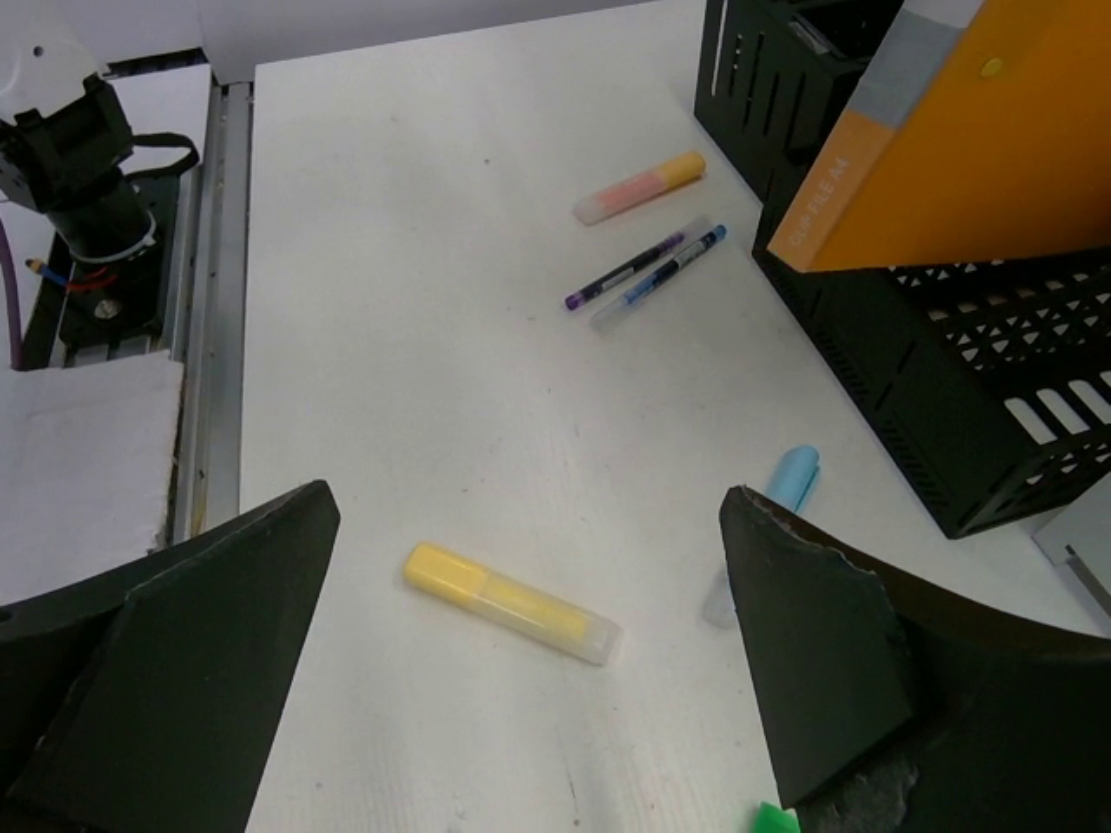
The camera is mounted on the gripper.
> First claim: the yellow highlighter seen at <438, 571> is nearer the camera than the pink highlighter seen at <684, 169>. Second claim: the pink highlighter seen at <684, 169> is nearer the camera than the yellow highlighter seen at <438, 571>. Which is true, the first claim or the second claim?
The first claim.
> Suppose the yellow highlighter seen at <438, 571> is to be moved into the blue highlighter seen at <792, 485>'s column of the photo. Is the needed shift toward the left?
No.
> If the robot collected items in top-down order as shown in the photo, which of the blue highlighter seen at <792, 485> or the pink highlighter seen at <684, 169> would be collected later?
The blue highlighter.
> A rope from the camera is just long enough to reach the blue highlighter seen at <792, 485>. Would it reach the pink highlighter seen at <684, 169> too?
No.
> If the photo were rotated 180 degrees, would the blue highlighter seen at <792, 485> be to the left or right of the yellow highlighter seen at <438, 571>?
Left.
